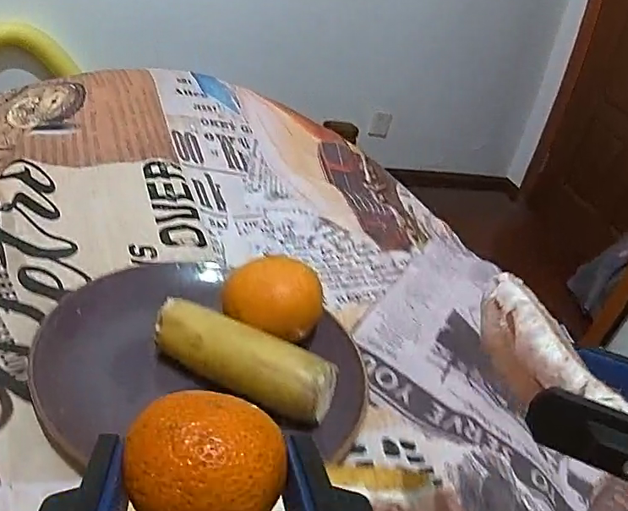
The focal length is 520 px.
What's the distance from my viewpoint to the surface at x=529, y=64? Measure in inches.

It's about 80.5 in away.

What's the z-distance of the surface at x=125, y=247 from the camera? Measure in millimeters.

Looks like 386 mm.

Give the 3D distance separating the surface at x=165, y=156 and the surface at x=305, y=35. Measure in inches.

Straight line: 47.6 in.

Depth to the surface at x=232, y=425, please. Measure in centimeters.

Its depth is about 10.2 cm.

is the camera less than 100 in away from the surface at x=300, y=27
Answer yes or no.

Yes.

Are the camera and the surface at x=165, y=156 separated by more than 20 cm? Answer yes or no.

Yes.

